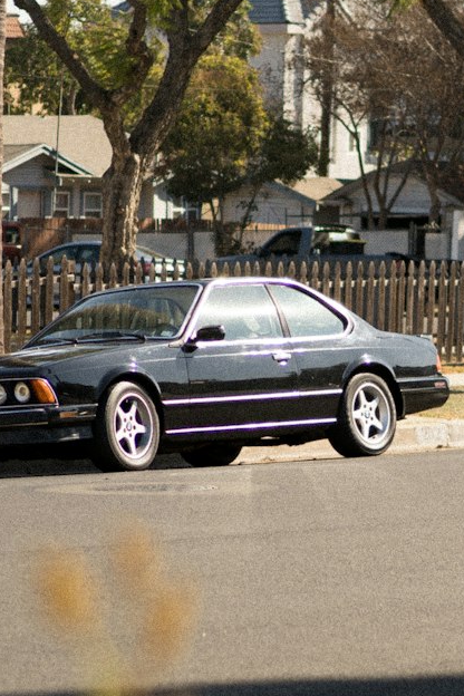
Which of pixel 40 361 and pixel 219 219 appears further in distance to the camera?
pixel 219 219

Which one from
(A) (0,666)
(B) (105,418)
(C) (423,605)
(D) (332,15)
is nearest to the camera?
(A) (0,666)

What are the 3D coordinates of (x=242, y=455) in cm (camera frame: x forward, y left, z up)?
(1646, -9, -89)

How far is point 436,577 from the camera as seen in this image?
1005 cm

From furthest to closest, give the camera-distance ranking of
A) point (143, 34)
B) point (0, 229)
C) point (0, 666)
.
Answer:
point (143, 34) > point (0, 229) > point (0, 666)

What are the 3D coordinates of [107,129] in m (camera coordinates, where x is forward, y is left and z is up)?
(31.93, 1.99, 3.49)

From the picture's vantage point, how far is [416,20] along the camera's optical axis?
197 ft

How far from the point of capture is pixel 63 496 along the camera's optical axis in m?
12.9

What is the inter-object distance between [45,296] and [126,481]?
8718mm

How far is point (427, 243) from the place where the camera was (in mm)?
54235

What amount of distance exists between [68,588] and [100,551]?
828 cm

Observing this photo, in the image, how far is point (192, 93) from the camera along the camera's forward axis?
66981mm

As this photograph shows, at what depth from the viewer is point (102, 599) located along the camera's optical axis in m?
9.29

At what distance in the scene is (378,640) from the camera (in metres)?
8.40

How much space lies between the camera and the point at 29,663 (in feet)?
25.3

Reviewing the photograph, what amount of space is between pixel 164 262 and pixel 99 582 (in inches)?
803

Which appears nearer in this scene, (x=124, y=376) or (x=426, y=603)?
(x=426, y=603)

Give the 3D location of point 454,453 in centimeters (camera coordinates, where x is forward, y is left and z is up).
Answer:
(1673, -185, -88)

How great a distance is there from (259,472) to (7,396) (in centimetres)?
214

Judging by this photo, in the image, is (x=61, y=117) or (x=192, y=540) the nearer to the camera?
(x=192, y=540)

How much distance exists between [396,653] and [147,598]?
20.3 ft

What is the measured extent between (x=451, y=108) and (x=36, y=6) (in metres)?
31.3

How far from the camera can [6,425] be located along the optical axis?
1381 centimetres
